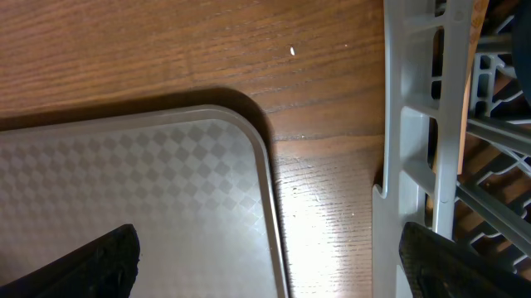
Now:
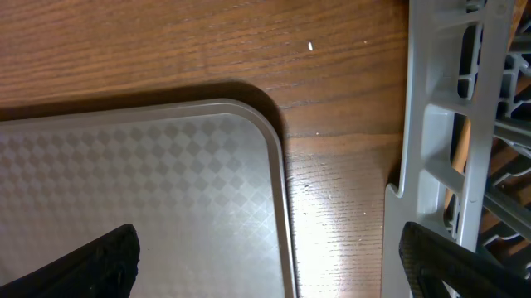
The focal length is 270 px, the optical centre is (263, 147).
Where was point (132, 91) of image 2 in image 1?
[120, 99]
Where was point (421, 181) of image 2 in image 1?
[402, 182]
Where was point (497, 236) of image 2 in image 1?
[483, 234]
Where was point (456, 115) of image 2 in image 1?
[430, 117]
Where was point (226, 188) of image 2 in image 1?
[215, 192]
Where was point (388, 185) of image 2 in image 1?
[374, 186]
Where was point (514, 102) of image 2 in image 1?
[493, 101]
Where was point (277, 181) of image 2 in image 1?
[265, 185]
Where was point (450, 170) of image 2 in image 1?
[427, 171]
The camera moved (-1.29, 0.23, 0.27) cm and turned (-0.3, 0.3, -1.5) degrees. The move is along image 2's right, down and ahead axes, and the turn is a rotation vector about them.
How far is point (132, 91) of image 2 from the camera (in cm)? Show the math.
In image 1: (120, 99)
Lens distortion: small
Without the rotation = (120, 99) rotated by (0.3, -0.3, 1.5) degrees = (119, 94)
Disparity in x = 119 - 132 = -13 px
Pixels from centre = 119 - 263 = -144 px
Depth = (focal length * move right - pixels from centre * move ahead) / disparity = (270 * (-1.29) - (-144) * 0.27) / (-13) = (-348.3 - (-38.88)) / (-13) = -309.42 / (-13) = 23.8 cm
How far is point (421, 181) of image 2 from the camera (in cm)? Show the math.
In image 1: (402, 182)
Lens distortion: small
Without the rotation = (402, 182) rotated by (0.3, -0.3, 1.5) degrees = (399, 184)
Disparity in x = 399 - 421 = -22 px
Pixels from centre = 399 - 263 = 136 px
Depth = (focal length * move right - pixels from centre * move ahead) / disparity = (270 * (-1.29) - 136 * 0.27) / (-22) = (-348.3 - 36.72) / (-22) = -385.02 / (-22) = 17.5 cm
